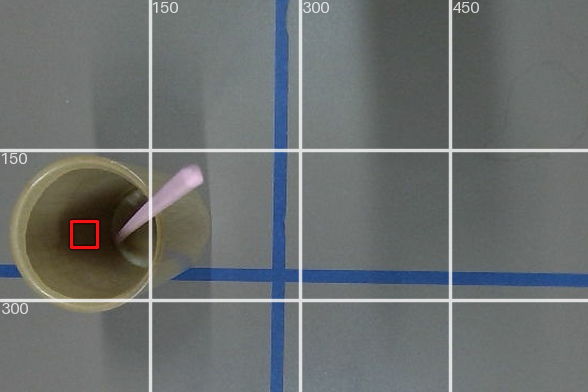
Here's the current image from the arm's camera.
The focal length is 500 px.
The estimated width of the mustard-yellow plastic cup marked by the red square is 7.9 cm.
